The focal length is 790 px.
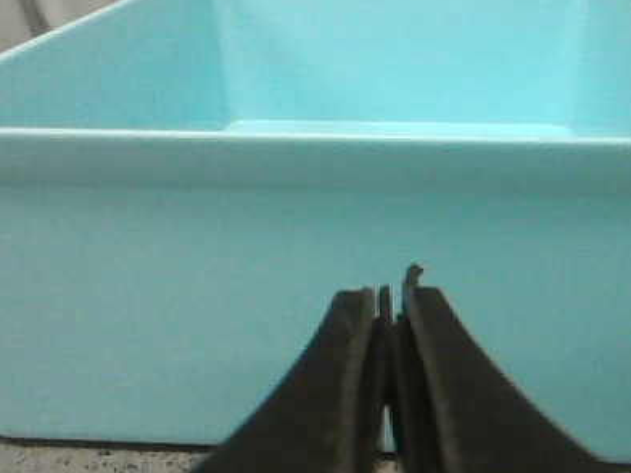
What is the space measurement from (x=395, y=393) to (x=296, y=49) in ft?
1.28

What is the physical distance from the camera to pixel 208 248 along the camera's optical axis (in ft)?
0.67

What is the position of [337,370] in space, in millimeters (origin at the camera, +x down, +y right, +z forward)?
(16, 3, 94)

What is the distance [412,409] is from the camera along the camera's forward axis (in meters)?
0.10

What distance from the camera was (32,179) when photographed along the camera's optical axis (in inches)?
7.94

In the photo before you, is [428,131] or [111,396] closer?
[111,396]

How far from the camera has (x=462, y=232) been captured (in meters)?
0.19

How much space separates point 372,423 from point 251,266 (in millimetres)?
105

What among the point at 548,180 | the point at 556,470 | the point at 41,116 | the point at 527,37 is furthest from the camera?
the point at 527,37

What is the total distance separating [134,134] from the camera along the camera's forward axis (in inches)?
7.54

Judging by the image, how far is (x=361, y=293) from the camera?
11.7 cm

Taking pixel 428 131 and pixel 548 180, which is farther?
pixel 428 131

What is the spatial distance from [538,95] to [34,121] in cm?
30.1

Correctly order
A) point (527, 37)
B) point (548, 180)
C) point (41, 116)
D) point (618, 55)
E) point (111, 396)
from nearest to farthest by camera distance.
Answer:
point (548, 180)
point (111, 396)
point (41, 116)
point (618, 55)
point (527, 37)

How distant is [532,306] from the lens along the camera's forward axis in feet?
0.65

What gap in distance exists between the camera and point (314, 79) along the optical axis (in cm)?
48.9

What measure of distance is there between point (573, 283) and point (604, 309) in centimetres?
1.1

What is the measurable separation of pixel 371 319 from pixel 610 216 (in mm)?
96

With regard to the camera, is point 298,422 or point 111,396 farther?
point 111,396

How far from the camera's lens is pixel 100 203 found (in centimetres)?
20.3

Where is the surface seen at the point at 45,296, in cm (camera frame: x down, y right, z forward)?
(1.5, -7.1, 22.0)

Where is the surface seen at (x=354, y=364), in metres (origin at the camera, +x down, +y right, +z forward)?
(0.015, 0.005, 0.096)
